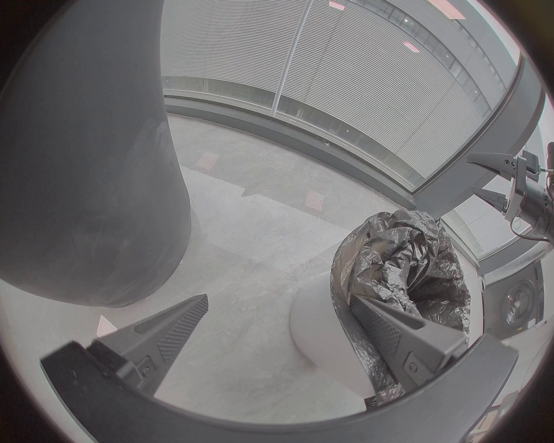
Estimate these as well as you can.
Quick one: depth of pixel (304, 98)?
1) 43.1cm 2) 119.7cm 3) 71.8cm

1)

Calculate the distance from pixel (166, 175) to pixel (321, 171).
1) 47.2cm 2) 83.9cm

1)

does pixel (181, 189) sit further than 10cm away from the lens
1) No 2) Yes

2)

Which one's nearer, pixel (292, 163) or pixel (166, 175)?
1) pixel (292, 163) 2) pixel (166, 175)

2)

